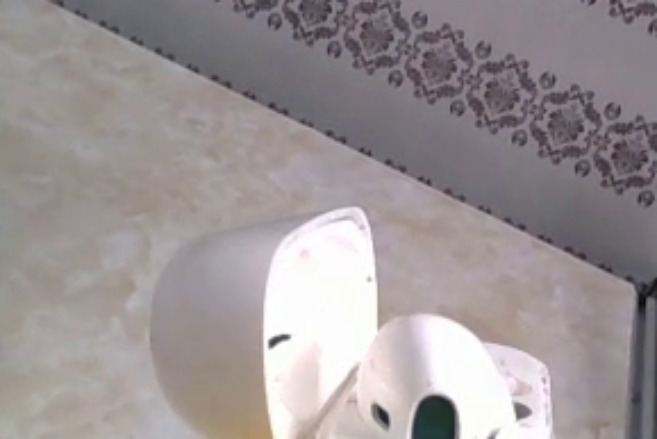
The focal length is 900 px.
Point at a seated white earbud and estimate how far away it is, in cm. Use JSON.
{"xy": [430, 383], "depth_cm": 7.3}
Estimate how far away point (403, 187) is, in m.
0.707
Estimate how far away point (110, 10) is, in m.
0.826
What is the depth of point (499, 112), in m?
0.768
